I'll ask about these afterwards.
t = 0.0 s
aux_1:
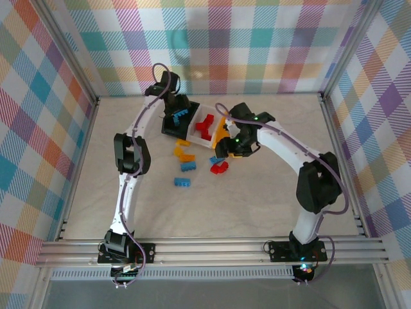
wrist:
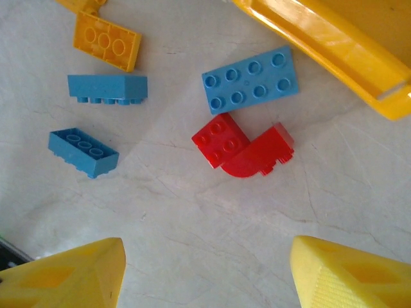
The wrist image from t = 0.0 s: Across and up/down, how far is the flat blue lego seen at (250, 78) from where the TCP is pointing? right: 3.1 cm, up: 4.3 cm
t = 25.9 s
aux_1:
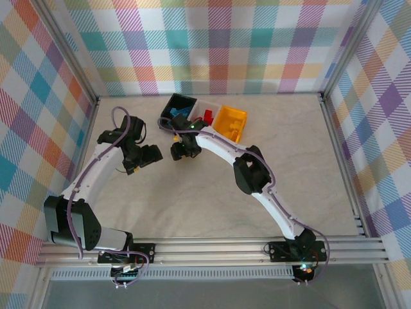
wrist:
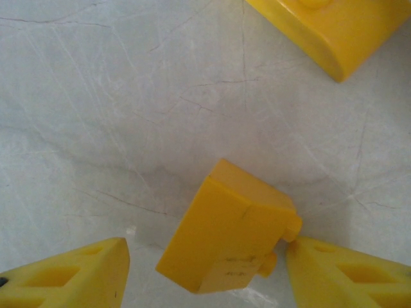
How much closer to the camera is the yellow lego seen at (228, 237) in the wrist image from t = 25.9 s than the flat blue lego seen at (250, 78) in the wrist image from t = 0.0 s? 10.8 cm
